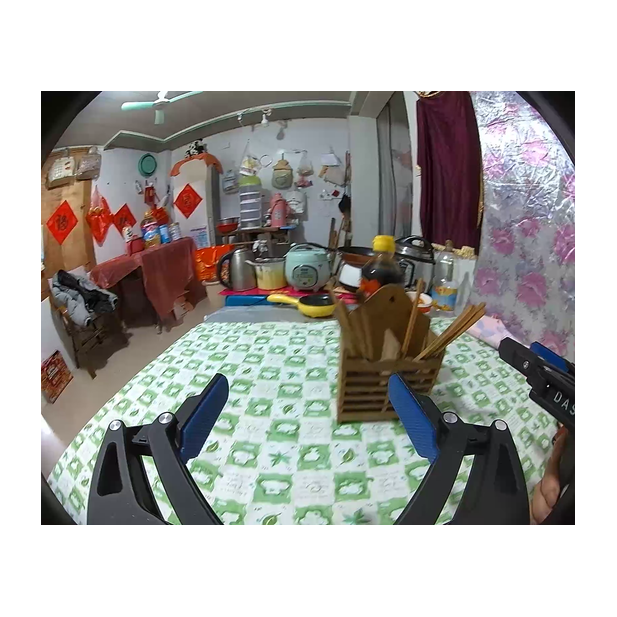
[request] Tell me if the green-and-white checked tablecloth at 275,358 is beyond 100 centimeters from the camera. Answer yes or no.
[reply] No
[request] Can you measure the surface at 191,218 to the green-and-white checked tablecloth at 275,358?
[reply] 232.8 centimeters
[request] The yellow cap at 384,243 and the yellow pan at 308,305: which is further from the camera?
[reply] The yellow pan
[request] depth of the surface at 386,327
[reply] 28.3 centimeters
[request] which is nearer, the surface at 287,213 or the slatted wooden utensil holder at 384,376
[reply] The slatted wooden utensil holder at 384,376
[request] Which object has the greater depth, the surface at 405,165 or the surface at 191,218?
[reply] The surface at 191,218
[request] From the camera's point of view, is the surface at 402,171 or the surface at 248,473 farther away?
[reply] The surface at 402,171
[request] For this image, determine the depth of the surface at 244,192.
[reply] 174.3 centimeters
